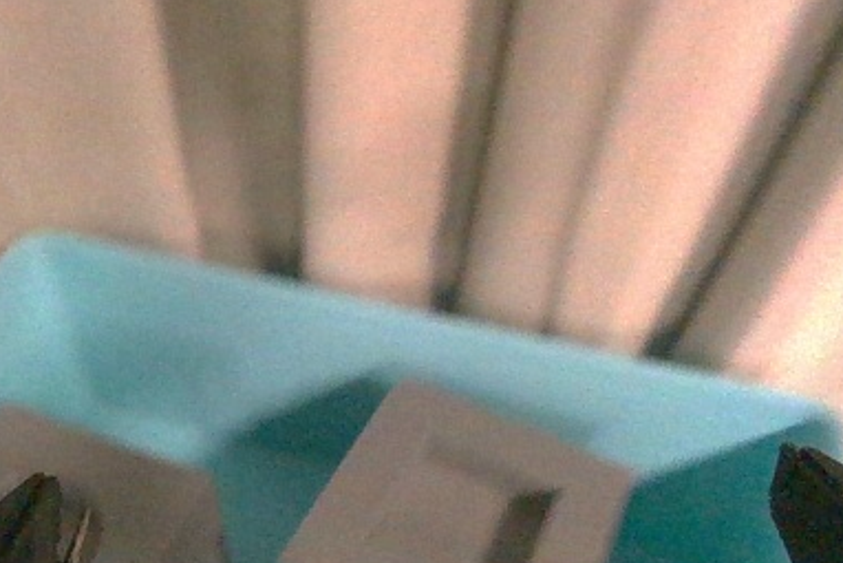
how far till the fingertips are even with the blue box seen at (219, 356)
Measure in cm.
Approximately 23.2 cm.
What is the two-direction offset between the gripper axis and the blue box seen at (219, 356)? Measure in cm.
4.8 cm left, 14.4 cm down.
